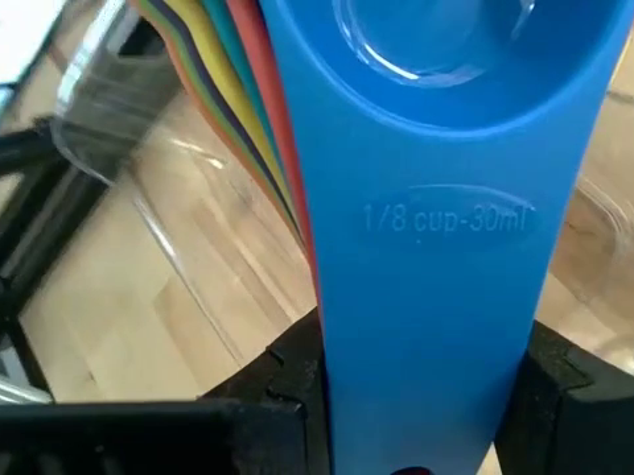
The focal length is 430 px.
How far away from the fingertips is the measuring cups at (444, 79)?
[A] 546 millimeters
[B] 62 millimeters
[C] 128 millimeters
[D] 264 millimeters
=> B
